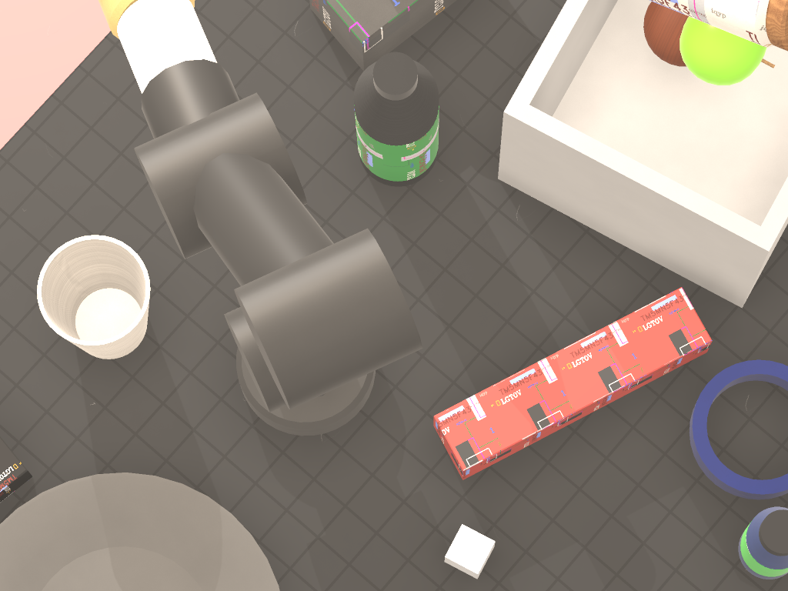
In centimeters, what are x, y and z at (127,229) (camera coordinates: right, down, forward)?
(-19.4, -4.8, 211.3)

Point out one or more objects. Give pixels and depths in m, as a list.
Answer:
- cube (469, 551): 2.031 m
- box (572, 383): 2.042 m

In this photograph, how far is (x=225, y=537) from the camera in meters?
2.044

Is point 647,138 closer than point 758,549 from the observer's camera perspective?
No

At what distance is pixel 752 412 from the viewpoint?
207.7cm

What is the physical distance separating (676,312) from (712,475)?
0.118m

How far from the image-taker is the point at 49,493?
2.048 meters

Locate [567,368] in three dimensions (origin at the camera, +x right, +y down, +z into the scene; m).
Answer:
(0.122, 0.051, 2.044)

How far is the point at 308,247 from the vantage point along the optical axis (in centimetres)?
163.1

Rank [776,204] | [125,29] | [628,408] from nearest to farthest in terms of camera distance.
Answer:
[125,29] < [776,204] < [628,408]

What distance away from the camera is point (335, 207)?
211.5cm

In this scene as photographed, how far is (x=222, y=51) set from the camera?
7.031 feet

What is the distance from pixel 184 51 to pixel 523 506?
46.4 cm

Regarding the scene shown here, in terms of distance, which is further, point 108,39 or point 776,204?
point 108,39

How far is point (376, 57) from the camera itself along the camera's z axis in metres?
2.127

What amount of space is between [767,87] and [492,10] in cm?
21.0

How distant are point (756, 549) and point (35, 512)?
504 mm

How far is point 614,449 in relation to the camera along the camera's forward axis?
81.60 inches
